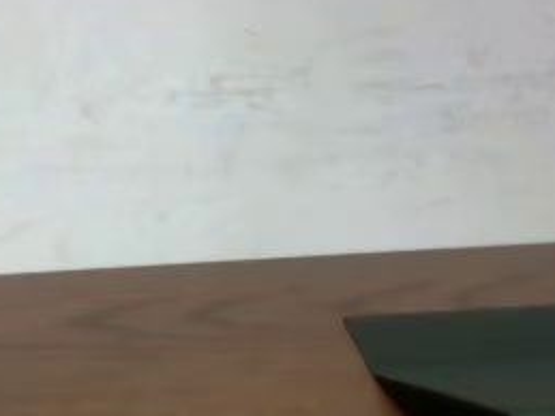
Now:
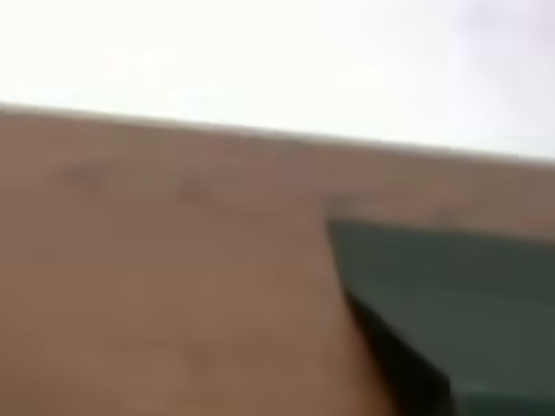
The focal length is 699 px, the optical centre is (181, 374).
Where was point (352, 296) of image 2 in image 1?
[382, 379]
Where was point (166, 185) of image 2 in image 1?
[177, 315]
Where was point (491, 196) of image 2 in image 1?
[505, 276]
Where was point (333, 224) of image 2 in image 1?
[350, 321]
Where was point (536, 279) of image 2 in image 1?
out of view
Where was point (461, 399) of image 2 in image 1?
out of view
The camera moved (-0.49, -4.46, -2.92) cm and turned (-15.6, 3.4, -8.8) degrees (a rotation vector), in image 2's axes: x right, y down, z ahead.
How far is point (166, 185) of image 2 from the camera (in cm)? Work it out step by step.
In image 1: (177, 315)
Lens distortion: small
Corrected for the turn = (177, 315) rotated by (15.6, -3.4, 8.8) degrees = (159, 111)
Parallax in y = 111 - 185 = -74 px
Pixels from centre = 111 - 374 = -263 px
Depth = (focal length * move down - pixels from centre * move ahead) / parallax = (699 * (-4.46) - (-263) * (-2.92)) / (-74) = (-3117.54 - 767.96) / (-74) = -3885.5 / (-74) = 52.5 cm
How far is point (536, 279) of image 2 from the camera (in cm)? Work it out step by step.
In image 1: out of view, so can't triangulate
Depth by eye: about 50.4 cm
